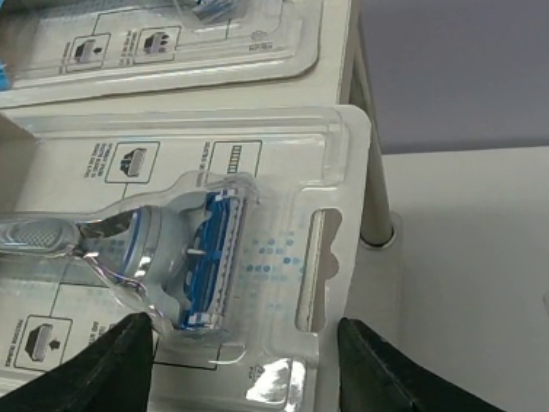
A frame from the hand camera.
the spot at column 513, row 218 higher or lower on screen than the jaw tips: Higher
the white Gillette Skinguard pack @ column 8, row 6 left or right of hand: Left
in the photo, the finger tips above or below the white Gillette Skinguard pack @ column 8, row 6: Below
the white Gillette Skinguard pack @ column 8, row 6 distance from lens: 221 mm
